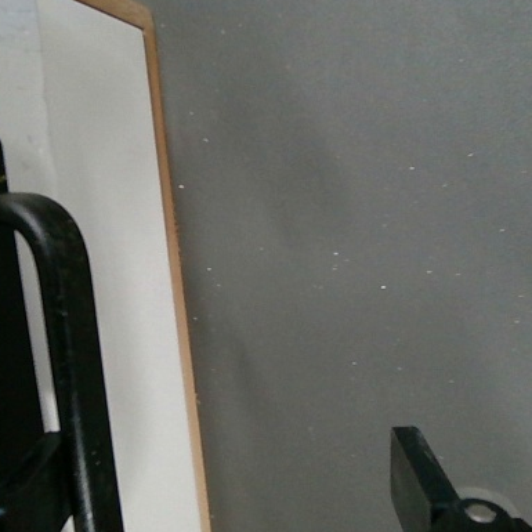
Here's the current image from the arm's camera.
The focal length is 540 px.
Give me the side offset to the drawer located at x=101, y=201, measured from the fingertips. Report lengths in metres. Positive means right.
-0.065
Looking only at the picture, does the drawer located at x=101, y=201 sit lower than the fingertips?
no
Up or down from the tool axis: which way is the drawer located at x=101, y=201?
up
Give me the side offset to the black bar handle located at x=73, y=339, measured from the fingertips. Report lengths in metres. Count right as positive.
-0.037
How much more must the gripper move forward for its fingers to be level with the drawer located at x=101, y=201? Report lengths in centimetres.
8.1
